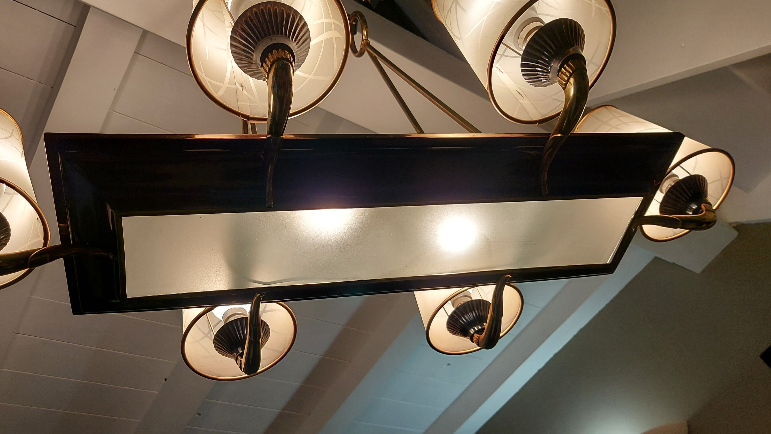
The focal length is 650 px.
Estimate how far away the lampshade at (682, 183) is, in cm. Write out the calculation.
Edge pixels: (600, 105), (685, 234)
True size: about 22.2 cm
Size in pixels = sqrt((685 - 600)^2 + (234 - 105)^2) = 154 px
Depth = focal length * true size / size in pixels = 650 * 22.2 / 154 = 93.7 cm
